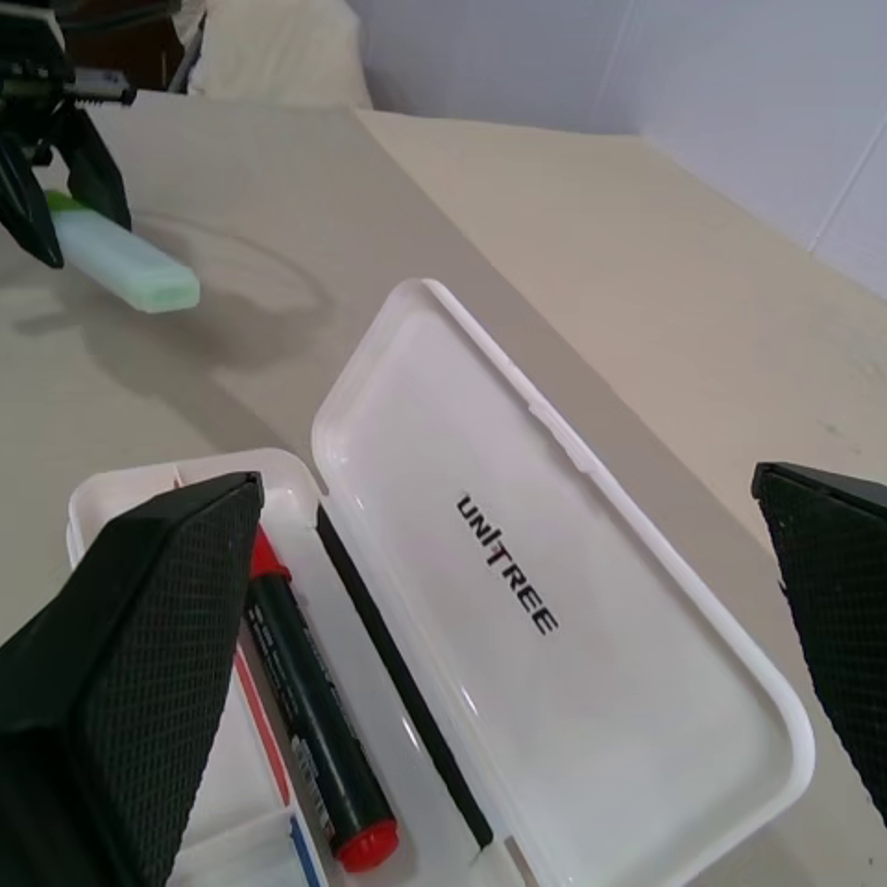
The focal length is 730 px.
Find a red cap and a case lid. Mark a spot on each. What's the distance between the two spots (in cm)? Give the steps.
Red cap: pixel (377, 841), depth: about 19.4 cm
Case lid: pixel (629, 734), depth: about 18.5 cm
Gap across the image: about 7.3 cm
Depth gap = 19.4 - 18.5 = 0.9 cm
Total distance = sqrt(gap across the image^2 + depth gap^2) = sqrt(7.3^2 + 0.9^2) = 7.4 cm
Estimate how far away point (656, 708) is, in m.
0.179
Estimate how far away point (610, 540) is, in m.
0.193
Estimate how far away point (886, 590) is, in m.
0.072
